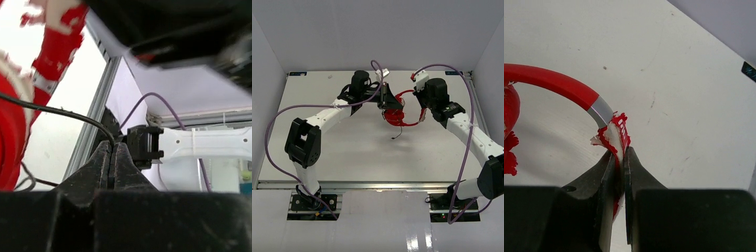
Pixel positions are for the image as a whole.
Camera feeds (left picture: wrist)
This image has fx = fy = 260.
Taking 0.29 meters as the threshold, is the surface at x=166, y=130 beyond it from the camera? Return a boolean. true
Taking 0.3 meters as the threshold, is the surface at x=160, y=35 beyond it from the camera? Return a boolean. false
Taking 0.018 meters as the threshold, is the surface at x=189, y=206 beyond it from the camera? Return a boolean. true
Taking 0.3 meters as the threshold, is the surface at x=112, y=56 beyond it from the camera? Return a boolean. true
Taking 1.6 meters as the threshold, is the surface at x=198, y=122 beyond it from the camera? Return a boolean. false
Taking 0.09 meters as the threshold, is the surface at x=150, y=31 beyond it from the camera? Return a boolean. true
